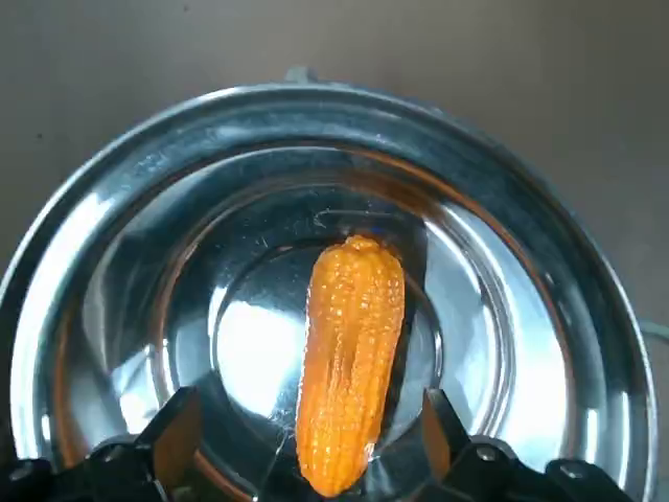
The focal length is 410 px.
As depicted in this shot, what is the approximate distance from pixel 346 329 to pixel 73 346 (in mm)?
128

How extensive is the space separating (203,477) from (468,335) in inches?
6.40

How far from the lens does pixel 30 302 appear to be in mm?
164

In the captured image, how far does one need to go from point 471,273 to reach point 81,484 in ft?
0.61

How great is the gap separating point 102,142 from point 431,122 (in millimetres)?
243

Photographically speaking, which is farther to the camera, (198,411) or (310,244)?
(310,244)

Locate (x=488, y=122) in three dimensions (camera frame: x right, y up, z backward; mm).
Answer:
(98, 83, -258)

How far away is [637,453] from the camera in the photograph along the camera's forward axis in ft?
0.51

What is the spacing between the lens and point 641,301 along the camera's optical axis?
10.02 inches

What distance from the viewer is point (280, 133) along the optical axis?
0.502ft

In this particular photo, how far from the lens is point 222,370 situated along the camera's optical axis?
0.779 feet

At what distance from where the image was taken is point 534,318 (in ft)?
0.66

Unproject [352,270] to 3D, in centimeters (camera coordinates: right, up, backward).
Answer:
(0.8, -0.8, -18.2)

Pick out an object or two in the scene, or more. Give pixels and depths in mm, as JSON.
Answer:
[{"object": "corn", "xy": [349, 345], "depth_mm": 184}]

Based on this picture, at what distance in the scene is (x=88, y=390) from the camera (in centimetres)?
19.8

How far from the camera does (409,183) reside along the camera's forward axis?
203mm

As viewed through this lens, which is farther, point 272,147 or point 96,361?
point 96,361

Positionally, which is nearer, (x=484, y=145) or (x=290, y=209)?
(x=484, y=145)
